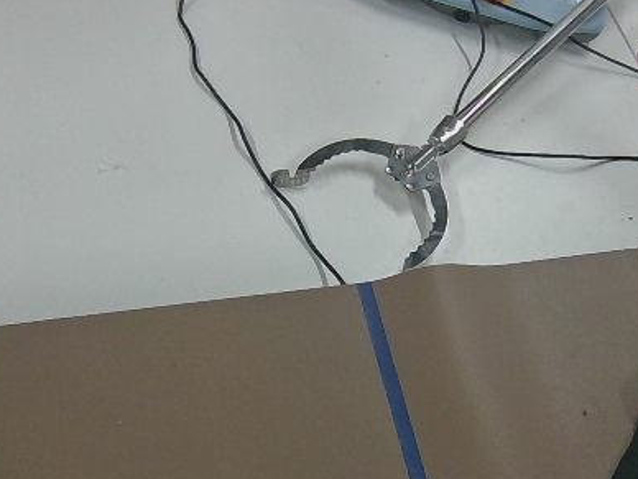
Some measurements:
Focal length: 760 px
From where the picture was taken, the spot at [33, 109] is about sixty-nine centimetres away.
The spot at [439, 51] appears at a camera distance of eighty centimetres.
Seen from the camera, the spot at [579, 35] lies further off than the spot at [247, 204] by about sixteen centimetres.
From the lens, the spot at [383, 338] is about forty-eight centimetres away.
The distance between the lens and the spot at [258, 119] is seventy-two centimetres.
